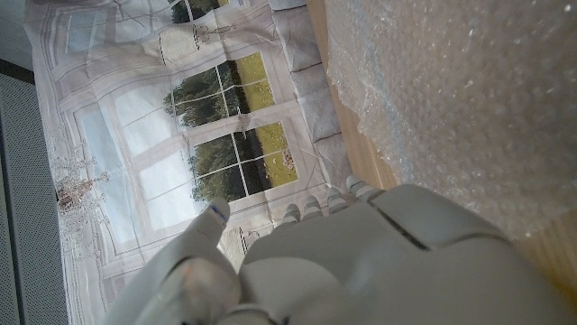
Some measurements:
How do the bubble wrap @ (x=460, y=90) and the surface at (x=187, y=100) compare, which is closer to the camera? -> The bubble wrap @ (x=460, y=90).
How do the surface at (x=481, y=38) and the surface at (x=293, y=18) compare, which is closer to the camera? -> The surface at (x=481, y=38).
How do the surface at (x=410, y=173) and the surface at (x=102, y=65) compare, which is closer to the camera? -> The surface at (x=410, y=173).
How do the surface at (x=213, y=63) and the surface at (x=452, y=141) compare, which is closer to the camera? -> The surface at (x=452, y=141).
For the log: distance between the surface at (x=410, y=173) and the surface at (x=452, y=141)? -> Approximately 3.0 in.
